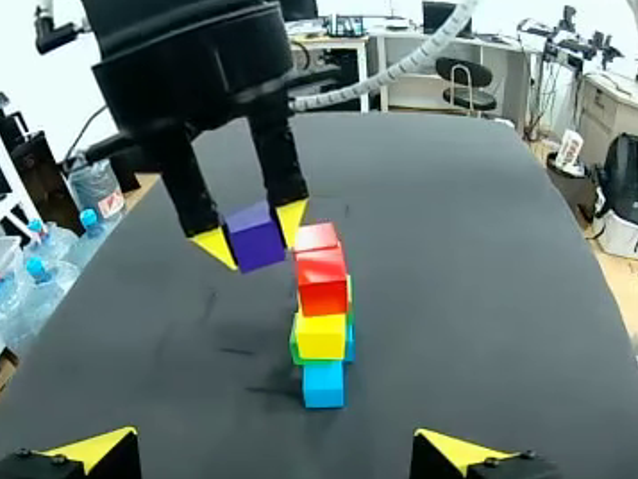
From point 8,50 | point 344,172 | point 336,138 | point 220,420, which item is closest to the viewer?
point 220,420

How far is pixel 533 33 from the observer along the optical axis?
6.535ft

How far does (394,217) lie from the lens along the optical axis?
1.576 ft

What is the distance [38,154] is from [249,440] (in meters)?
1.888

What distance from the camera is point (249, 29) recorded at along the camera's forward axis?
0.354 feet

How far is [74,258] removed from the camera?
114.5cm

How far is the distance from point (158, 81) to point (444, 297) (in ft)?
1.091

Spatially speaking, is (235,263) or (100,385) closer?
(235,263)

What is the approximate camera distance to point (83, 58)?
2056mm

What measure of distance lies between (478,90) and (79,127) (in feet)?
8.383

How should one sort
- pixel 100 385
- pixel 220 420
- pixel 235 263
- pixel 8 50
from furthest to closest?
pixel 8 50, pixel 100 385, pixel 220 420, pixel 235 263

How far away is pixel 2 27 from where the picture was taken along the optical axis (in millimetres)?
1377

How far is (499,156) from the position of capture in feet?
2.056

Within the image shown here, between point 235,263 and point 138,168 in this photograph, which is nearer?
point 235,263

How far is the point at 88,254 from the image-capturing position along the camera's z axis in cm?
115.2

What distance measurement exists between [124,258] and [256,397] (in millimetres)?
290

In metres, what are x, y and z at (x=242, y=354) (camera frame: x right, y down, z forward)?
(-0.069, 0.104, 0.324)

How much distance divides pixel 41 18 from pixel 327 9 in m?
3.100

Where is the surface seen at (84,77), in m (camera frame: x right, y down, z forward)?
(-1.574, -1.220, 2.108)

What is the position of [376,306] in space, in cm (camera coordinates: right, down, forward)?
(5.7, 6.4, 36.3)

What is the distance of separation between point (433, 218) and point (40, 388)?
508 millimetres

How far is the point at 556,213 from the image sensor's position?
1.576 ft

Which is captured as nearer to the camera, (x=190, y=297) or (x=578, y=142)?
(x=190, y=297)
